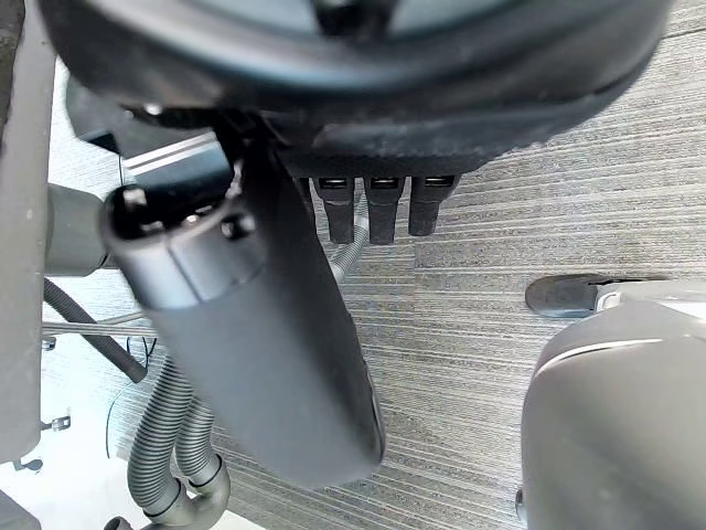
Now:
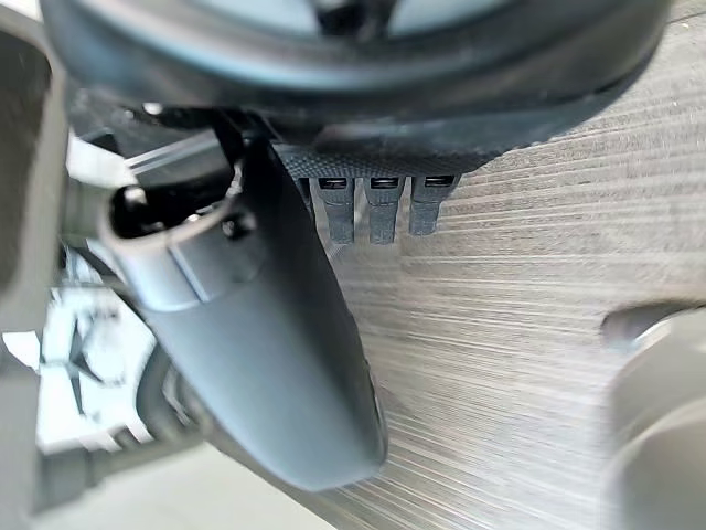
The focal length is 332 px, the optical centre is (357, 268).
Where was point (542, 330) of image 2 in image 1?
hidden
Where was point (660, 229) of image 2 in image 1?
[680, 232]
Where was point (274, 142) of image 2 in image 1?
on the gripper
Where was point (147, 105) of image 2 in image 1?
on the gripper
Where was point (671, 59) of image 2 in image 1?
[681, 66]
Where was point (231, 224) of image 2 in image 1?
on the gripper
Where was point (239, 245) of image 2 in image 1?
on the gripper
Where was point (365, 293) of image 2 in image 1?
[368, 307]
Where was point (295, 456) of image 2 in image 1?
on the gripper
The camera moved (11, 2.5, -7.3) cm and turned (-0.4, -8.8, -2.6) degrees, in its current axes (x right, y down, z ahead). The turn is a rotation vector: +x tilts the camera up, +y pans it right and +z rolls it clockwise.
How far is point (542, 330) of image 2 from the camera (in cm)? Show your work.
Match in image 1: hidden, so can't triangulate
Depth by eye ~ 57.2 cm
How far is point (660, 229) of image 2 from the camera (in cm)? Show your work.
Match in image 1: (680, 232)
Lens distortion: small
Without the rotation = (680, 232) rotated by (0.4, 8.8, 2.6) degrees = (800, 241)
Parallax in x = 800 - 660 = 140 px
Pixels from centre = 800 - 357 = 443 px
Depth = (focal length * move right - pixels from centre * move ahead) / parallax = (332 * 11 - 443 * (-7.3)) / 140 = (3652 - (-3233.9)) / 140 = 6885.9 / 140 = 49.2 cm
